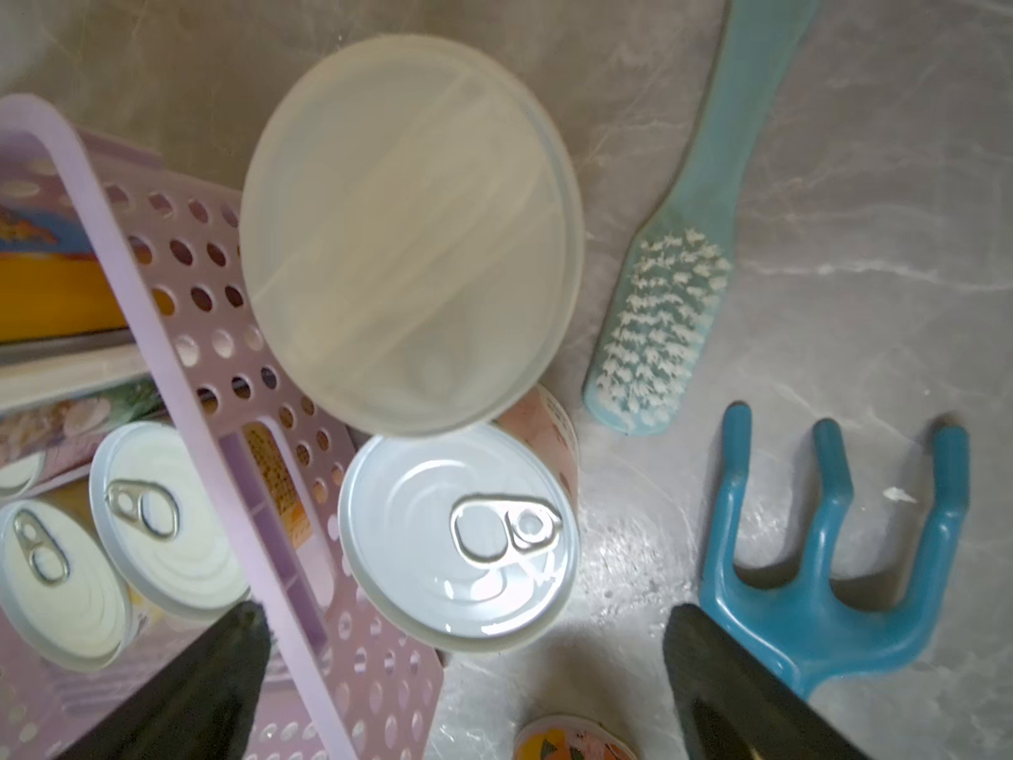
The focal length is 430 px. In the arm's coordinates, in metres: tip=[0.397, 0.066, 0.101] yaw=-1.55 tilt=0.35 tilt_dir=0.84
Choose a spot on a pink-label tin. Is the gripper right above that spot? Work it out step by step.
Pink-label tin: at (459, 532)
Spot straight below the gripper: (491, 529)
Offset right in the image ≈ -0.011 m
Offset up in the image ≈ -0.003 m
Image right, in the arm's axes = (cos(yaw), sin(yaw)) = (cos(-1.55), sin(-1.55)) = (0.021, -1.000)
Image up, in the arm's axes = (-sin(yaw), cos(yaw)) = (1.000, 0.021)
Move = offset right × image right + offset up × image up = -0.011 × (0.021, -1.000) + (-0.003) × (1.000, 0.021) = (-0.003, 0.011) m
Goal = tip + move = (0.397, 0.066) + (-0.003, 0.011) = (0.394, 0.077) m
Length of the move = √((-0.003)² + 0.011²) = 0.011 m
Lined up (within 0.02 m)? 0.011 < 0.02, so yes
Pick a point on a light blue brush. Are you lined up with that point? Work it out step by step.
Light blue brush: at (667, 264)
Spot straight below the gripper: (491, 529)
Offset right in the image ≈ 0.049 m
Offset up in the image ≈ 0.074 m
Image right, in the arm's axes = (cos(yaw), sin(yaw)) = (cos(-1.55), sin(-1.55)) = (0.021, -1.000)
Image up, in the arm's axes = (-sin(yaw), cos(yaw)) = (1.000, 0.021)
Move = offset right × image right + offset up × image up = 0.049 × (0.021, -1.000) + 0.074 × (1.000, 0.021) = (0.075, -0.047) m
Goal = tip + move = (0.397, 0.066) + (0.075, -0.047) = (0.472, 0.019) m
Length of the move = √(0.075² + (-0.047)²) = 0.089 m
Lined up (within 0.02 m)? 0.089 ≥ 0.02, so no
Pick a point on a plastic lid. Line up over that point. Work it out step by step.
Plastic lid: at (408, 229)
Spot straight below the gripper: (491, 529)
Offset right in the image ≈ -0.014 m
Offset up in the image ≈ 0.079 m
Image right, in the arm's axes = (cos(yaw), sin(yaw)) = (cos(-1.55), sin(-1.55)) = (0.021, -1.000)
Image up, in the arm's axes = (-sin(yaw), cos(yaw)) = (1.000, 0.021)
Move = offset right × image right + offset up × image up = -0.014 × (0.021, -1.000) + 0.079 × (1.000, 0.021) = (0.079, 0.016) m
Goal = tip + move = (0.397, 0.066) + (0.079, 0.016) = (0.476, 0.082) m
Length of the move = √(0.079² + 0.016²) = 0.081 m
Already lined up (within 0.02 m)? 0.081 ≥ 0.02, so no
